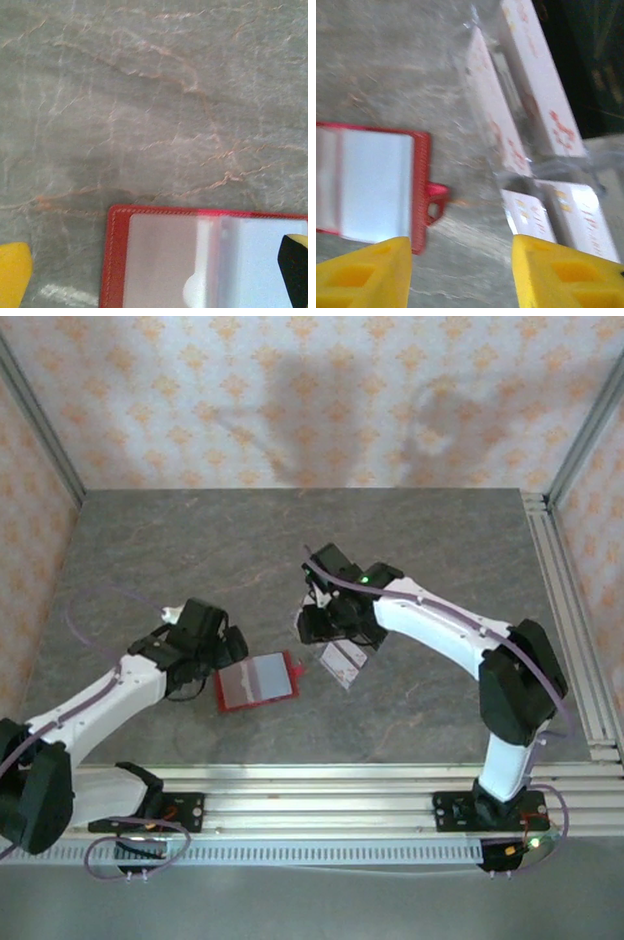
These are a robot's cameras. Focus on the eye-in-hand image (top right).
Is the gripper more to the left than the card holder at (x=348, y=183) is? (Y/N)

N.

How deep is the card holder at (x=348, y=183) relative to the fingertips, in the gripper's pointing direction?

Around 12.3 centimeters.

